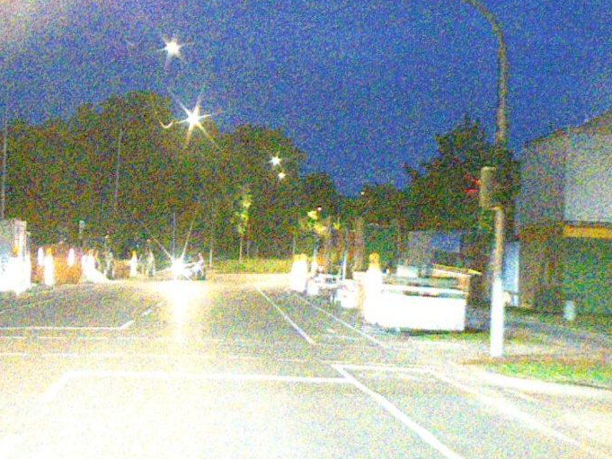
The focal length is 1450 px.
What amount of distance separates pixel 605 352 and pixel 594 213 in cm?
2277

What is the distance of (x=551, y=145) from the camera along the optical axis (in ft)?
155

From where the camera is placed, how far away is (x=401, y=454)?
36.2 feet

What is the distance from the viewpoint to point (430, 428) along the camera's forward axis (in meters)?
12.7

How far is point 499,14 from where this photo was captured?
24193mm

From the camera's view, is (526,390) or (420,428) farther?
(526,390)

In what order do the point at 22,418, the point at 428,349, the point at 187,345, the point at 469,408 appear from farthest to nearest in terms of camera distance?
the point at 428,349, the point at 187,345, the point at 469,408, the point at 22,418

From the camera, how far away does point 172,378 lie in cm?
1644

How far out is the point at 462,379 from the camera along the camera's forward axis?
1812 centimetres

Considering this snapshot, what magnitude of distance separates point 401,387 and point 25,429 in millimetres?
5597

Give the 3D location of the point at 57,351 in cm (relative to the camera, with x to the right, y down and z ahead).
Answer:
(-344, 161, 1991)

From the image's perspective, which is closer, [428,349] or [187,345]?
[187,345]

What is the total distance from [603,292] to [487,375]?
2704 cm

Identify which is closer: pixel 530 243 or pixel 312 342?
pixel 312 342

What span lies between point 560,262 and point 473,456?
35311mm

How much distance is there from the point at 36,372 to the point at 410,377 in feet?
15.0

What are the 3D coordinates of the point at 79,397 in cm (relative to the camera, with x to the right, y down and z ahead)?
(-223, 158, 1422)

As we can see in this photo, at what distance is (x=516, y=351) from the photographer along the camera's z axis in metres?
23.1

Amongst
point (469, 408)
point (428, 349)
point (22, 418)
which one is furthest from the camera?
point (428, 349)

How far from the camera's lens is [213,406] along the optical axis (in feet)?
44.9

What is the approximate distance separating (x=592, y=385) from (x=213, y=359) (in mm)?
4965

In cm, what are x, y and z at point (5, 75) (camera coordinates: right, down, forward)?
(-1595, -782, 7657)

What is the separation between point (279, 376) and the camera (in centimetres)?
1707
